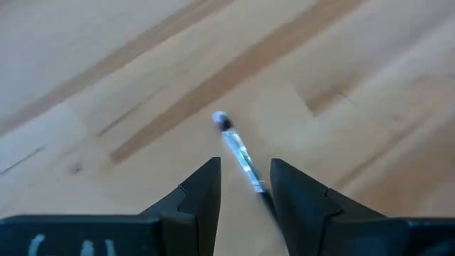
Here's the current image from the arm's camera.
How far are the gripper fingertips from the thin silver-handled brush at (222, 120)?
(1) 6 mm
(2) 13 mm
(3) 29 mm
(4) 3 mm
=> 3
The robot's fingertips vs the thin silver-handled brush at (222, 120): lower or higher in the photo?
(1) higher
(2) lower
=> 2
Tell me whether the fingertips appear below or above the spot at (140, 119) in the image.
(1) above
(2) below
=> 2
